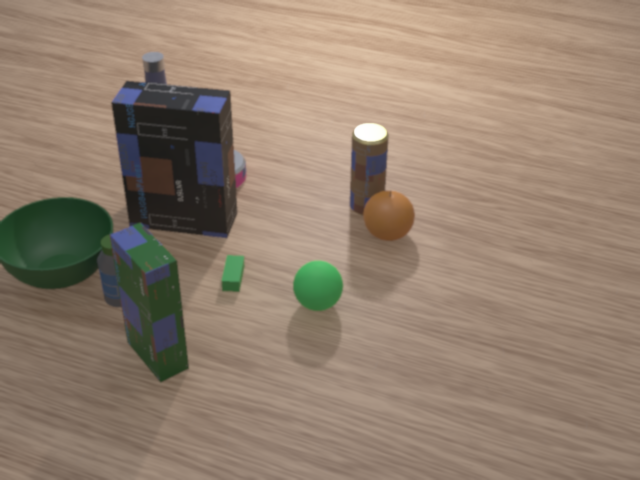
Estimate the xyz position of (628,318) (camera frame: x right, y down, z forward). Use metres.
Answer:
(0.408, 0.104, 1.253)

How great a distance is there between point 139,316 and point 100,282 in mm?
201

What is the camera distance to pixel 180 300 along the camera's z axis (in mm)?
1102

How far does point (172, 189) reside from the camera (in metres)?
1.34

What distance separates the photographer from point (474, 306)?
126.9 centimetres

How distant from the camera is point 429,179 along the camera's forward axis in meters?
1.50

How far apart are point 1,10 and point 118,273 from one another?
3.539 ft

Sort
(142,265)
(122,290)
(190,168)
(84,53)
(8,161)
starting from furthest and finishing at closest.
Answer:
1. (84,53)
2. (8,161)
3. (190,168)
4. (122,290)
5. (142,265)

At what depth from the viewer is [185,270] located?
132.3 centimetres

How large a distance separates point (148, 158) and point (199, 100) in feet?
0.37

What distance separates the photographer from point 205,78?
5.754ft

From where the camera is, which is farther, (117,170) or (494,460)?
(117,170)

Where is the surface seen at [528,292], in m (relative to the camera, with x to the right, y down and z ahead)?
(0.285, 0.072, 1.292)

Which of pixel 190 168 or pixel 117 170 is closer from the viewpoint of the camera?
pixel 190 168

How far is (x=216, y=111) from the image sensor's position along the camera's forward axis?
49.26 inches

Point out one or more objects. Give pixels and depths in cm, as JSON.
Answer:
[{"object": "bowl", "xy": [54, 241], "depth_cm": 135.0}, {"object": "block", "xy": [233, 273], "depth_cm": 129.0}]

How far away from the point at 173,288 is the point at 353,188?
1.336 ft

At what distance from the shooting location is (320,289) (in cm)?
121.6
